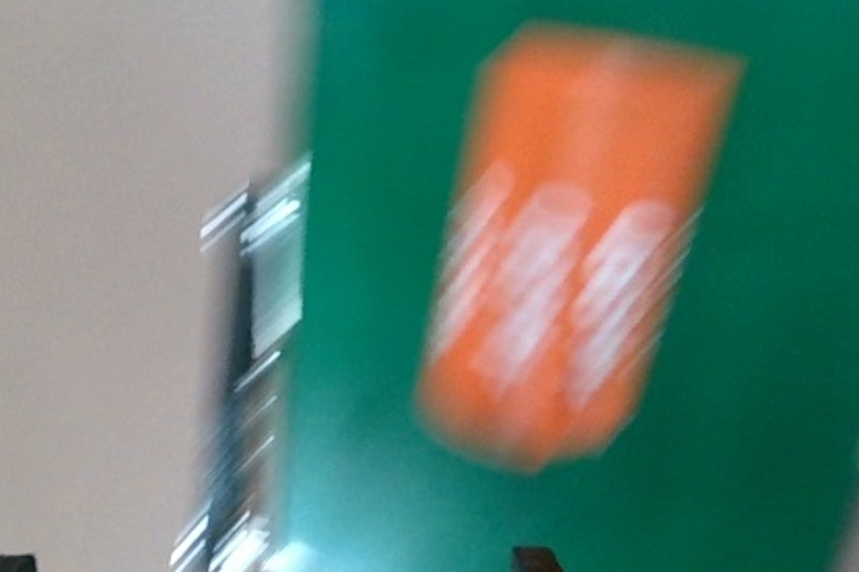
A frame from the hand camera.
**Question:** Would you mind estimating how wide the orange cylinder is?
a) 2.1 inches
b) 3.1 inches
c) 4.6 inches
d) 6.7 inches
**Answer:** a) 2.1 inches

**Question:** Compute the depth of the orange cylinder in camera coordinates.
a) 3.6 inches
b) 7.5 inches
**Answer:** b) 7.5 inches

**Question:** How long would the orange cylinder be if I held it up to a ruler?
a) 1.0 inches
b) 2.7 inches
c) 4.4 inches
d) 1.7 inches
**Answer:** c) 4.4 inches

